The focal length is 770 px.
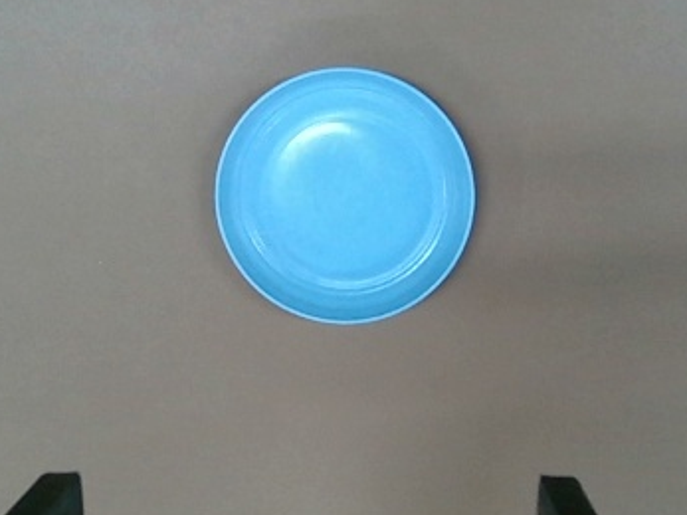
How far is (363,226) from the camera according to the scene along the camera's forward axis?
0.614 meters

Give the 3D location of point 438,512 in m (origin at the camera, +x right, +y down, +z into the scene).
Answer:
(0.083, 0.222, 0.676)

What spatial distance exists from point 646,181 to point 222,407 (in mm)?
396

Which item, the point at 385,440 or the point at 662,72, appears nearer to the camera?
the point at 662,72

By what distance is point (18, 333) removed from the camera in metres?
0.655

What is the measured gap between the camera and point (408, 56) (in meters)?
0.587

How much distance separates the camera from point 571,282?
2.044ft

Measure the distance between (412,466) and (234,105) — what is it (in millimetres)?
339

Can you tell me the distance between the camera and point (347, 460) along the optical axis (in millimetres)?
669

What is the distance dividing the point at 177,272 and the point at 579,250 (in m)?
0.328

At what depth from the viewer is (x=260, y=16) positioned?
1.921 ft

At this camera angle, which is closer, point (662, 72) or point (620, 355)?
point (662, 72)

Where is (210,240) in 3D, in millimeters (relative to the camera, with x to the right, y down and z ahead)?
(-108, -14, 628)

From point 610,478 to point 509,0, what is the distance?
1.341ft

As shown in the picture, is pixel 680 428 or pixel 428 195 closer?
pixel 428 195

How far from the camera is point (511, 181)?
0.606m

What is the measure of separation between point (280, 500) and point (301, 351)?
0.140 metres

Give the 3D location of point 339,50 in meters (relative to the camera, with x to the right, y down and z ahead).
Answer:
(-0.003, -0.160, 0.588)

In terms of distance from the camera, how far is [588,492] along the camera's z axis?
66.6 cm

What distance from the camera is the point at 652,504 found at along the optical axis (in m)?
0.665

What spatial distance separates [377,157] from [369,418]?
22.3 cm
